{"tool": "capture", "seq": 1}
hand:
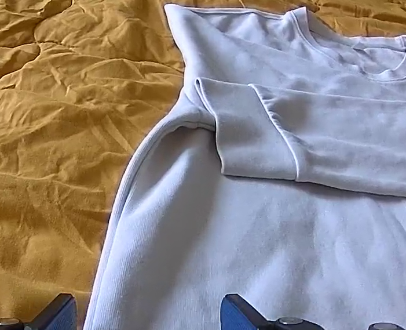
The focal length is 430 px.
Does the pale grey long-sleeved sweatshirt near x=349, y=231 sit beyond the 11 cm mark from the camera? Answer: yes
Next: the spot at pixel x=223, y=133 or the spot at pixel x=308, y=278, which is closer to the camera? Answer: the spot at pixel x=308, y=278
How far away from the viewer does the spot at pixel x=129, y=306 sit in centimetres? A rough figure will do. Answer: 17 cm
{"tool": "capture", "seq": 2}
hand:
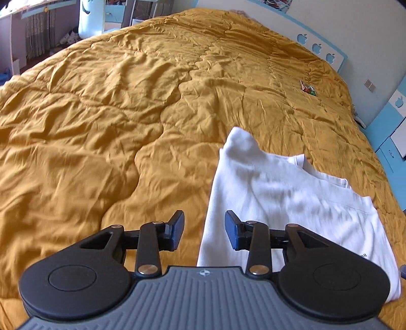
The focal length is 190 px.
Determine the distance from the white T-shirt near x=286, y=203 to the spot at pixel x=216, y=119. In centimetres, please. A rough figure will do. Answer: 20 cm
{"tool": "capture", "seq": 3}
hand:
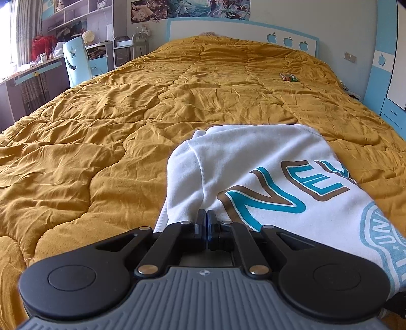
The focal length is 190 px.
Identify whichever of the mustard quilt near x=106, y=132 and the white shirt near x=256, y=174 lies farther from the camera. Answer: the mustard quilt
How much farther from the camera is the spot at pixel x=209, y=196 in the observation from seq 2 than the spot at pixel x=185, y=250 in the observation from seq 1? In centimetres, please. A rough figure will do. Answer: 4 cm
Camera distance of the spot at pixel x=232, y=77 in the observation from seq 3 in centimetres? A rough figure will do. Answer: 79 cm
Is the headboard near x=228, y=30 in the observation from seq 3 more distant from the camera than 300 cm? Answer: no
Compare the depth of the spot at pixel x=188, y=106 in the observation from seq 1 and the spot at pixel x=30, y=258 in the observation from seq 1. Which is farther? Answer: the spot at pixel x=188, y=106 in the observation from seq 1
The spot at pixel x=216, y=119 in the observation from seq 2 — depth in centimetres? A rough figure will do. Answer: 36 cm
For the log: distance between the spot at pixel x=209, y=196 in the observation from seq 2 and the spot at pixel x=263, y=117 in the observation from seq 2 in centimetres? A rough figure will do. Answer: 28 cm
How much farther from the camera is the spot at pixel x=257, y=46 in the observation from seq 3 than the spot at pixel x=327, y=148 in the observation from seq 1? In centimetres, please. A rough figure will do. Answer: 92 cm
